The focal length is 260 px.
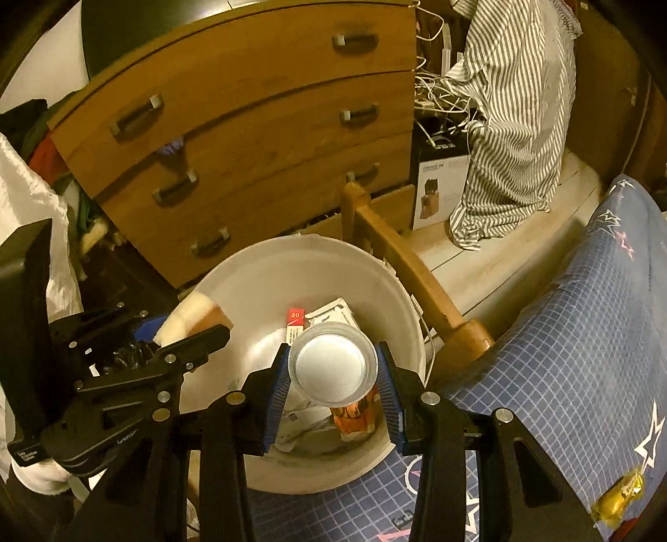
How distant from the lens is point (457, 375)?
0.220 m

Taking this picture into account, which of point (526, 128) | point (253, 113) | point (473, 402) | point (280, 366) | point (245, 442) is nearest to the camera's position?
point (245, 442)

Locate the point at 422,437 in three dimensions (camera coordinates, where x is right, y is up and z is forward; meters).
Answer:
(0.027, -0.045, 0.065)

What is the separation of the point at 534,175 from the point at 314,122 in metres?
1.001

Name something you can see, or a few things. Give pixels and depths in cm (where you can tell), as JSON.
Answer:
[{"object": "orange wrapper", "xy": [354, 413], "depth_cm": 26.5}, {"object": "yellow wrapper", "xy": [617, 496]}, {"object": "red carton", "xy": [296, 317], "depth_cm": 33.3}, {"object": "blue star-patterned bedspread", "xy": [584, 334]}, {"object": "small clear plastic cup", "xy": [332, 369]}]

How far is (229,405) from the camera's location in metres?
0.072

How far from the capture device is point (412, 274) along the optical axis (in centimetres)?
25.5

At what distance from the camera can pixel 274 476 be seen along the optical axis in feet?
0.591

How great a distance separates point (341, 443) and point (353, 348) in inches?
8.77

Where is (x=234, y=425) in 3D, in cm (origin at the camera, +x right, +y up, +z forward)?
(-3.0, -4.2, 6.6)

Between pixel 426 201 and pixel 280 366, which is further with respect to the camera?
pixel 426 201

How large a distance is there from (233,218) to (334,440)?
500mm

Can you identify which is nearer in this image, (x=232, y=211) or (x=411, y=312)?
(x=411, y=312)

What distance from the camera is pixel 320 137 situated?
491 mm

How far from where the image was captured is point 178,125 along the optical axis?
1.064 feet

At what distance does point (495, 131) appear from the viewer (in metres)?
0.591

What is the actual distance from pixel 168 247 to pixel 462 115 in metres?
0.900

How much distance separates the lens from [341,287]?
0.286 m
